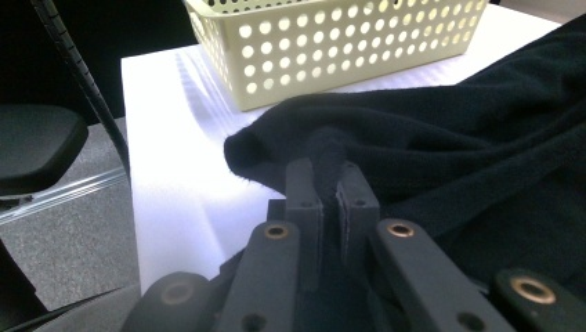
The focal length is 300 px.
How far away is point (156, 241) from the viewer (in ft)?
0.581

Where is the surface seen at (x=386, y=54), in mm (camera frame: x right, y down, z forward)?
(91, -108, 287)

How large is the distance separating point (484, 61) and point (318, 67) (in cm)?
19.4

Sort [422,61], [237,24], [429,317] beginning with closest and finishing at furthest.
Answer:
[429,317] < [237,24] < [422,61]

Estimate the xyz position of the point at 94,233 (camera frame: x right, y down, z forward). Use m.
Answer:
(-0.677, 0.228, 1.023)

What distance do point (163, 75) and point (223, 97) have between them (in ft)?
0.290

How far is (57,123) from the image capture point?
9.53 inches

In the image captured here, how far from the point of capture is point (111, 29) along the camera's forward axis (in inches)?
39.42

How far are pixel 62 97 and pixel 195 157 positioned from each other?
3.903 ft

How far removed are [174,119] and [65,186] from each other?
1236 mm

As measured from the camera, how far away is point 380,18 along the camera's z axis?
0.254 metres

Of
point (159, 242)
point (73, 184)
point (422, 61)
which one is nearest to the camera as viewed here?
point (159, 242)

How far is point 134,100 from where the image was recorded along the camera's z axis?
0.292 meters

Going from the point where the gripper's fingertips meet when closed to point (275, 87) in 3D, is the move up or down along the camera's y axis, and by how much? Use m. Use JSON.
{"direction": "up", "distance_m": 0.077}

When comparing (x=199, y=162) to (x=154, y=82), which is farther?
(x=154, y=82)

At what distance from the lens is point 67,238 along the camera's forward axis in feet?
3.329

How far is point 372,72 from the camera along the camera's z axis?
0.294 metres

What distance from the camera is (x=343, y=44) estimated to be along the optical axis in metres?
0.258

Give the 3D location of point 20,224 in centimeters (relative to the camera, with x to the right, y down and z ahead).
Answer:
(-97.6, 20.9, 107.0)

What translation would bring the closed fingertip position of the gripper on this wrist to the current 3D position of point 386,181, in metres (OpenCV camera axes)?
(0.040, 0.000, 0.044)

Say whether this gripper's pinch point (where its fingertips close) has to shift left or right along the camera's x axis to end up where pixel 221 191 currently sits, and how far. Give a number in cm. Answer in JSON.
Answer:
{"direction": "left", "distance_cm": 5.6}

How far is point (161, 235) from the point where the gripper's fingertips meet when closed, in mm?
116

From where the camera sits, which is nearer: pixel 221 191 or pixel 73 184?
pixel 221 191

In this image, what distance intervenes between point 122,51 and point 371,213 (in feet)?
4.078

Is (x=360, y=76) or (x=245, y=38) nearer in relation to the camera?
(x=245, y=38)

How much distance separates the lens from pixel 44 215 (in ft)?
3.591

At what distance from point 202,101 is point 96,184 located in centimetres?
114.6
